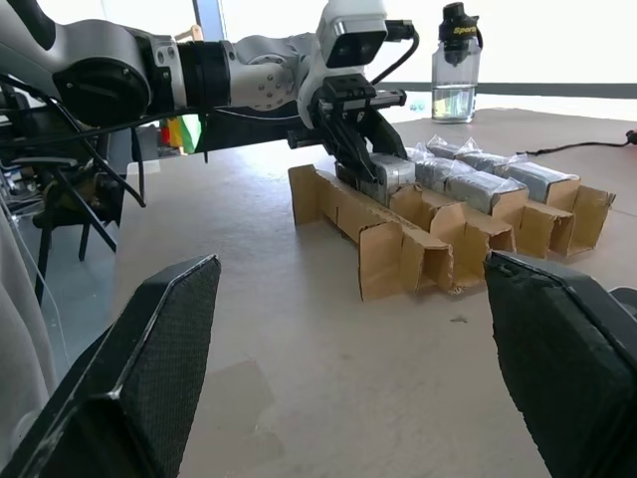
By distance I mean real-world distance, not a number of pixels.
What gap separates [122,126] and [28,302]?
59.9cm

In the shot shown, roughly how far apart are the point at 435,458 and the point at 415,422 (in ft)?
0.056

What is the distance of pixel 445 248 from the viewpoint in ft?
0.717

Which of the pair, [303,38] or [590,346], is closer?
[590,346]

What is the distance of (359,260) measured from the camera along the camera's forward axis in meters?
0.232

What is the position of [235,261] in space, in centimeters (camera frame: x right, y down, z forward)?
(-6.0, 1.8, 30.2)

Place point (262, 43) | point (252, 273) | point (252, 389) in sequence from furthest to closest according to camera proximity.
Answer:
point (262, 43), point (252, 273), point (252, 389)

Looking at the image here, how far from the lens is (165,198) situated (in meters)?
0.456

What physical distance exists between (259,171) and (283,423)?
1.344 ft

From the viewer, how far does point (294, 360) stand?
195mm

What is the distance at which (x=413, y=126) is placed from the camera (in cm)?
73.2

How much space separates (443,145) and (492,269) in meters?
0.294

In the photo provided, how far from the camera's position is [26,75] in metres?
0.290

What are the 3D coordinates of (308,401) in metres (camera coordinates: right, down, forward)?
(-0.003, 0.071, 0.171)

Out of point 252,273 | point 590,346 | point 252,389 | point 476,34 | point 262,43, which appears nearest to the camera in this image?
point 590,346

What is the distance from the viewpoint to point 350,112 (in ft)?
1.080

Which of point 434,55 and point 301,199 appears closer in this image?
point 301,199

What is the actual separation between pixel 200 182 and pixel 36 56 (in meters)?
0.240

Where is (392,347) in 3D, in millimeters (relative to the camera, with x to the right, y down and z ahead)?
(39, 55, 199)

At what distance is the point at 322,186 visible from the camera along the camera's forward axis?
13.31 inches

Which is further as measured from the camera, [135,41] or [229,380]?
[135,41]

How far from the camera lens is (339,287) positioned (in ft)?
0.835

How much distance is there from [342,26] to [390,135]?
9.0cm
